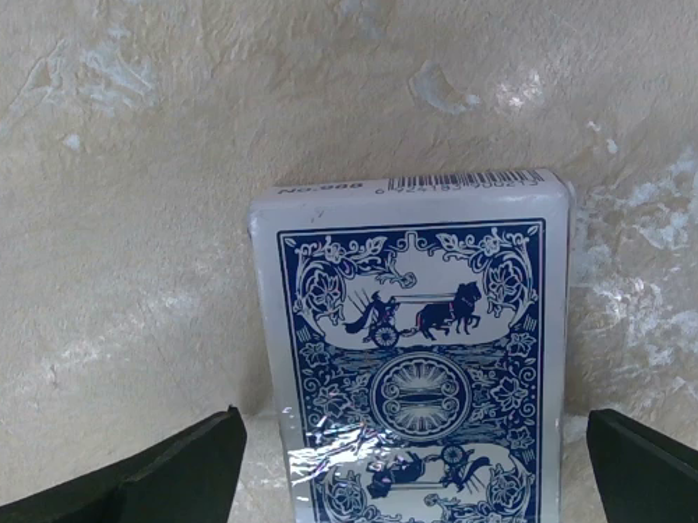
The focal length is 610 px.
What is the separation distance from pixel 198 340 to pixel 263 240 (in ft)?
0.144

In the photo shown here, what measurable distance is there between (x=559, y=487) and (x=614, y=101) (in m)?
0.091

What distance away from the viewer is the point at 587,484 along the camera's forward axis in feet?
0.523

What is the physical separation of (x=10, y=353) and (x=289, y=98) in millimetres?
98

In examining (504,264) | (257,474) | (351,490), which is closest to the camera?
(504,264)

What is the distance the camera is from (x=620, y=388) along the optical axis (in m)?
0.149

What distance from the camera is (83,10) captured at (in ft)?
0.448

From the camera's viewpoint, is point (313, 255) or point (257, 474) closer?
point (313, 255)

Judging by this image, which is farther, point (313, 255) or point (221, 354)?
point (221, 354)

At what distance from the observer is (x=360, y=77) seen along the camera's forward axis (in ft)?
0.439

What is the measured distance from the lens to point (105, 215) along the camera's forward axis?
15.0 cm

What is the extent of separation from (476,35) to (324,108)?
0.037m

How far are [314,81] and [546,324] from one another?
7.3cm

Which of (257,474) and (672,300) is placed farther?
(257,474)

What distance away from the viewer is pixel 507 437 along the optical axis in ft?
0.445

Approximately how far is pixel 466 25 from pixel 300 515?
12.0cm

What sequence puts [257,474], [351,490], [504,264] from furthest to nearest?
1. [257,474]
2. [351,490]
3. [504,264]

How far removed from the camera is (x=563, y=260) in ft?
0.399

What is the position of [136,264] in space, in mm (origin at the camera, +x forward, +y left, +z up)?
(153, 51, -1)

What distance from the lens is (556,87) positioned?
0.129 metres

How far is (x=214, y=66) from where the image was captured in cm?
13.7

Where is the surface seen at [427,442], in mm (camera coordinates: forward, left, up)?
(138, -18, -42)

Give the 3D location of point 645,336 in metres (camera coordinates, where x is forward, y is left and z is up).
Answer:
(0.144, -0.075, -0.019)
